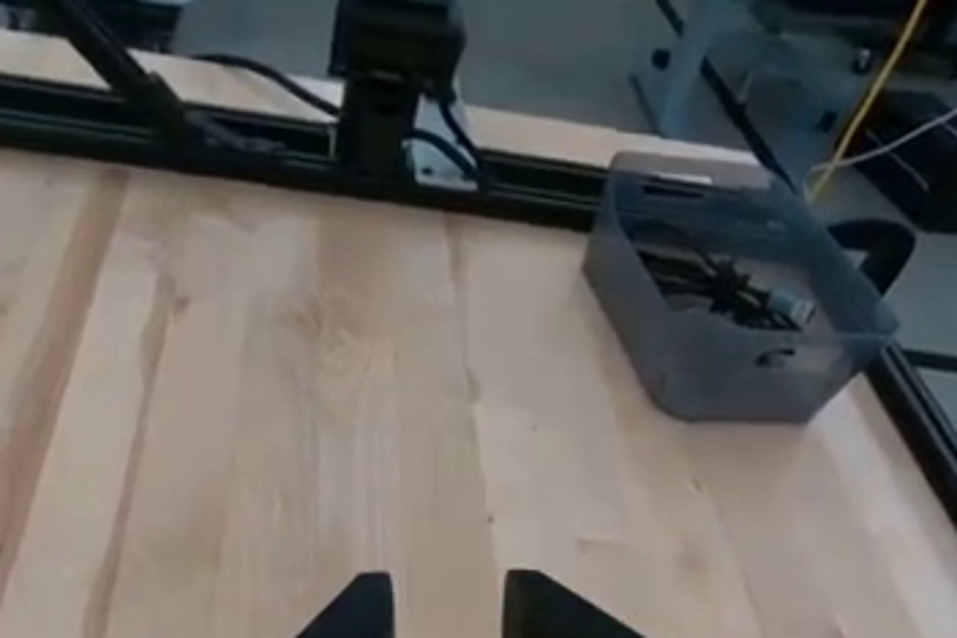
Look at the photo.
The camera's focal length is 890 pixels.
1. Any idea how wide the dark grey rectangular plastic bin is, in inches?
Probably around 8.5 inches.
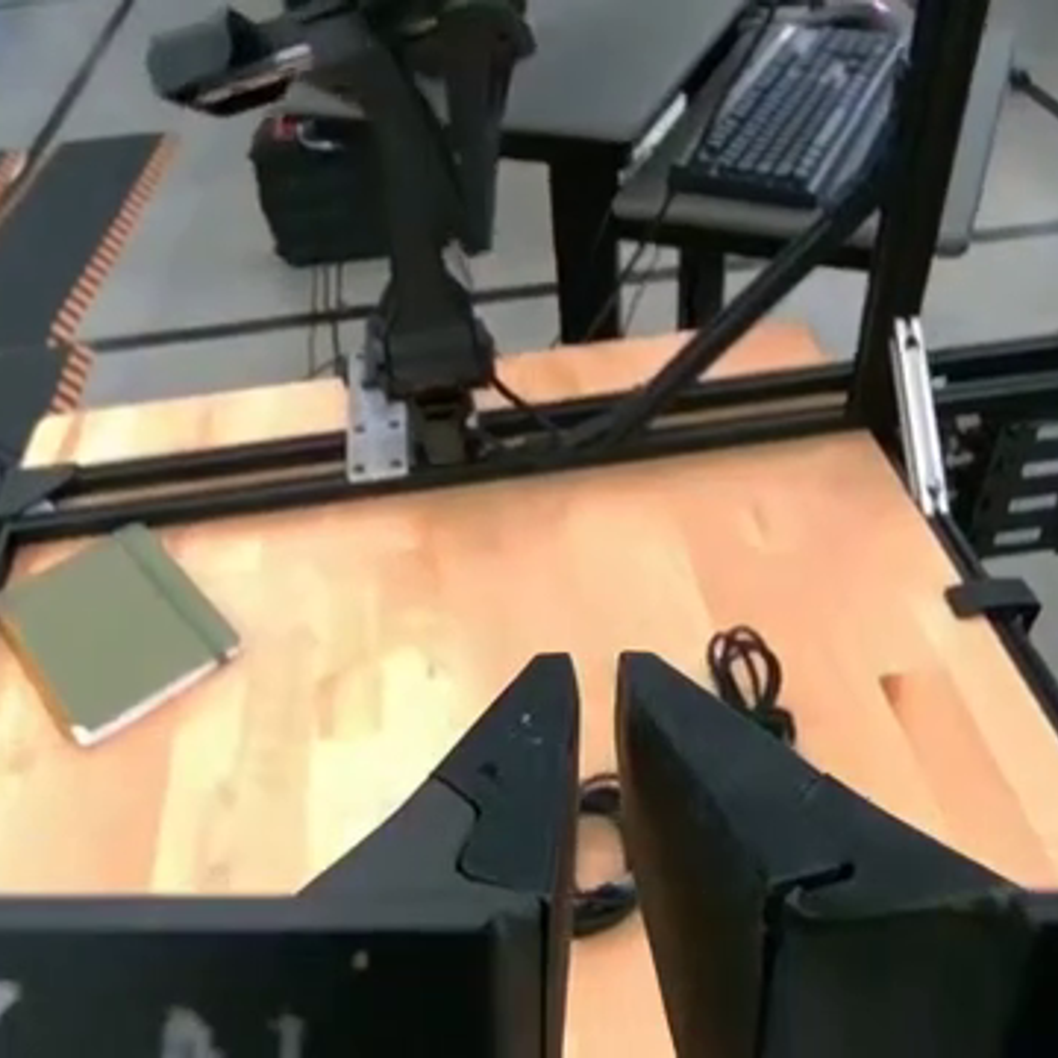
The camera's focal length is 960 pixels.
2. Any idea how wide the notebook is, in inches?
Probably around 5.0 inches.
